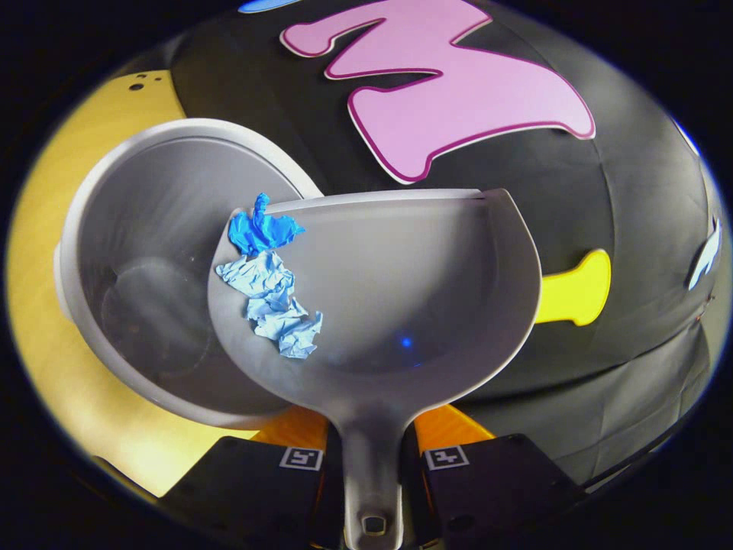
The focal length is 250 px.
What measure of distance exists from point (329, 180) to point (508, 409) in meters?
0.757

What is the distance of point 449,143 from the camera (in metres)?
0.220

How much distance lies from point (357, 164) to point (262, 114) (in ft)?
0.562

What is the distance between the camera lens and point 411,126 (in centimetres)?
21.9

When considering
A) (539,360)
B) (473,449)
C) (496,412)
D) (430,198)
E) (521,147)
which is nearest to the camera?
(473,449)

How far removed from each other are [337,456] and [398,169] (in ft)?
0.938

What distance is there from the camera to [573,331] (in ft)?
1.025

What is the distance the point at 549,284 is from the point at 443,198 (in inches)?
9.93

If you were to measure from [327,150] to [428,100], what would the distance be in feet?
0.454

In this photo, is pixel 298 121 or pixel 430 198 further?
pixel 298 121

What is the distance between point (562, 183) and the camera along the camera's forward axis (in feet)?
0.674

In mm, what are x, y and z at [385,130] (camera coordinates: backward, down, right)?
(-228, -183, 22)

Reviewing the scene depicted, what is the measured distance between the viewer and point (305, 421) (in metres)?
0.090

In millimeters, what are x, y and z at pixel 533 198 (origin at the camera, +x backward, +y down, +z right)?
(-228, -105, 198)

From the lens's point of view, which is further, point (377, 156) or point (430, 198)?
point (377, 156)

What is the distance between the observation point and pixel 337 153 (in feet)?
0.852

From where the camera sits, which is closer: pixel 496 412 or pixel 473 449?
pixel 473 449

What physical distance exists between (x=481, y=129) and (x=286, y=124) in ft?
0.777

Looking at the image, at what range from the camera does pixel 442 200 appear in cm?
15.5

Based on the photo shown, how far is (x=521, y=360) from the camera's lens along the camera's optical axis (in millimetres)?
392

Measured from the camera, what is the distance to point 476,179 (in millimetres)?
237

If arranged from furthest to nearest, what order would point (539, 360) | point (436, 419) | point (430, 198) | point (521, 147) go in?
1. point (539, 360)
2. point (521, 147)
3. point (430, 198)
4. point (436, 419)

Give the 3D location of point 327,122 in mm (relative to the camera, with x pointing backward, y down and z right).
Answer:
(-237, -207, -46)
